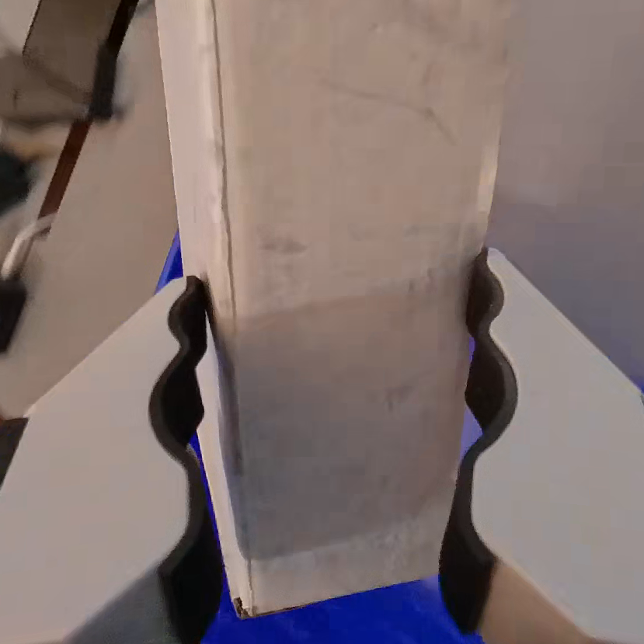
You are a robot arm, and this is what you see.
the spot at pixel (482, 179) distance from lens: 12 centimeters.
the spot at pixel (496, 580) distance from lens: 7 centimeters.
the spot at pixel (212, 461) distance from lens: 16 centimeters.
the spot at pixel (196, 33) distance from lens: 10 centimeters.
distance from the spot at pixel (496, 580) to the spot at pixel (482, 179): 7 centimeters.
